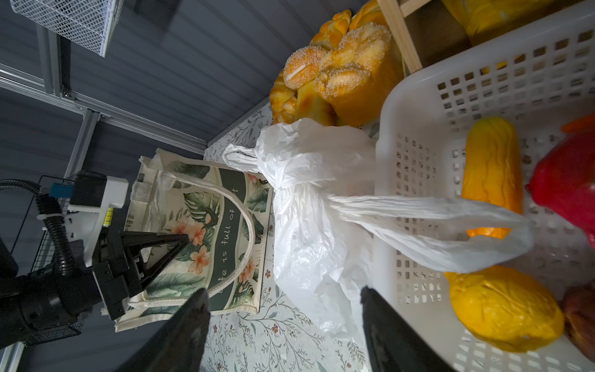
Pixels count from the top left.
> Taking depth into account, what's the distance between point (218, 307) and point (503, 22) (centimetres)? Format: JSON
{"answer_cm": 54.4}
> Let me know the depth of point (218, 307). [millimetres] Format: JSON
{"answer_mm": 386}
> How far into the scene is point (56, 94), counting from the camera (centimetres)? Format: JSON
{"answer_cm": 62.2}
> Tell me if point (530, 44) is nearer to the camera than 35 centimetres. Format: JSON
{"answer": true}
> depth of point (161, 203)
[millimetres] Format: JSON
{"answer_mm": 302}
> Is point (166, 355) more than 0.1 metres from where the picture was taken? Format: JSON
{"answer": false}
